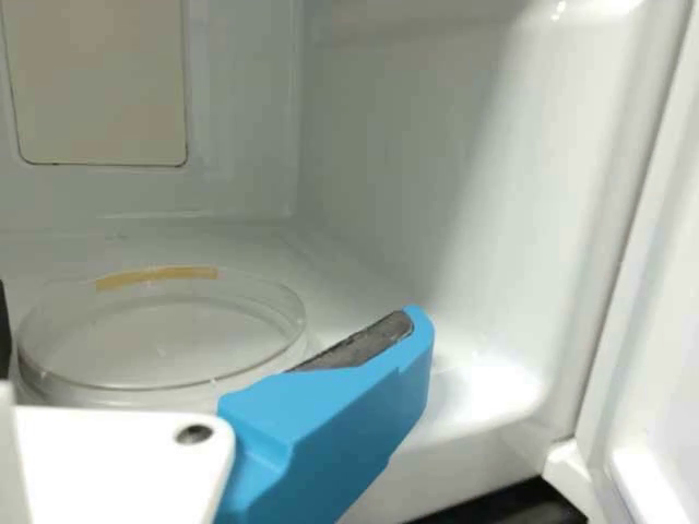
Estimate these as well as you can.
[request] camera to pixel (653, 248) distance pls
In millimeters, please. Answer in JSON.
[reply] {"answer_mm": 145}
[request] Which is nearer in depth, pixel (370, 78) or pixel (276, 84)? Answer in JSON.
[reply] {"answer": "pixel (370, 78)"}
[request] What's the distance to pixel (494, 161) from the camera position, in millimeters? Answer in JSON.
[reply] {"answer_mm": 186}
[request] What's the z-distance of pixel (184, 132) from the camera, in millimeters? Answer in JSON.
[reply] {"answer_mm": 321}
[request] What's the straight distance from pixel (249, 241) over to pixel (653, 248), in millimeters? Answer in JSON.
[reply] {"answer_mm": 236}
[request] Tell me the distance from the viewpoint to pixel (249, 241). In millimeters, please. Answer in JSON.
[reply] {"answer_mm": 323}
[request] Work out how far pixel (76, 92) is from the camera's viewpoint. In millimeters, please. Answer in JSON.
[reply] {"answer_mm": 297}
